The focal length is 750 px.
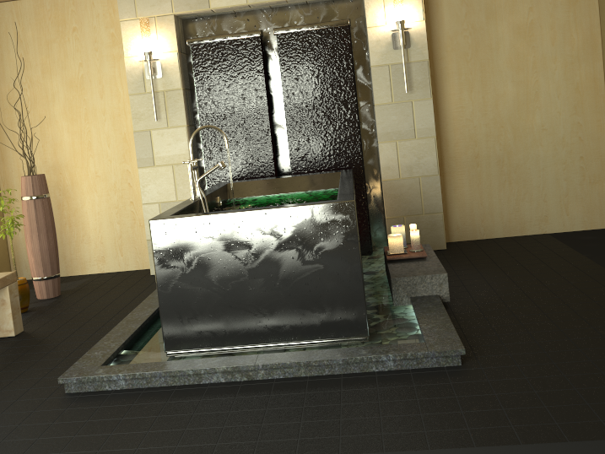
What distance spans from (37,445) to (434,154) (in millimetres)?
3995

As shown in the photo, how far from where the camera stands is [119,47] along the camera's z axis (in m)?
6.41

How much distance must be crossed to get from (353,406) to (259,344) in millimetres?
906

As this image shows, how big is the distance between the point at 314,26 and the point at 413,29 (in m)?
0.79

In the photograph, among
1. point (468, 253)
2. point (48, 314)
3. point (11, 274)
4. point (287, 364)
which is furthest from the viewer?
point (468, 253)

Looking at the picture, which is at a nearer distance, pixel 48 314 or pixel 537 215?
pixel 48 314

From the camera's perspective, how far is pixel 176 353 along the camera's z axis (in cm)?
394

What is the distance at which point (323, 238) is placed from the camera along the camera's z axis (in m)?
3.80

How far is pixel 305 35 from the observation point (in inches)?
236

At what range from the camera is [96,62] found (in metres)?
6.44

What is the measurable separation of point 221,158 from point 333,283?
2.65 metres

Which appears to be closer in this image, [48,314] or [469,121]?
[48,314]

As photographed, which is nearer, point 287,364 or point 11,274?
point 287,364

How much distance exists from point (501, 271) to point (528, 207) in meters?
1.39

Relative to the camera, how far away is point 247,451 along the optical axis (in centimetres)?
278

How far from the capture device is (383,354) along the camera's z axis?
3.47m

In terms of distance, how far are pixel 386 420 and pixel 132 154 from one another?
427cm

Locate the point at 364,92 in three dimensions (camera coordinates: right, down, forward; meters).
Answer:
(0.52, -1.14, 6.32)

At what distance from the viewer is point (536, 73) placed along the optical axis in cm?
623

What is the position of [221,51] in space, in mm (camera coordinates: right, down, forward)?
(-666, -1440, 6058)

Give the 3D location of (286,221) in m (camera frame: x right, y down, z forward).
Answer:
(-0.08, -0.03, 3.80)

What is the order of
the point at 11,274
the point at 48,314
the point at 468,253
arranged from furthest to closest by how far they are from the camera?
the point at 468,253, the point at 48,314, the point at 11,274

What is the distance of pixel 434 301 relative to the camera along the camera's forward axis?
14.1 ft
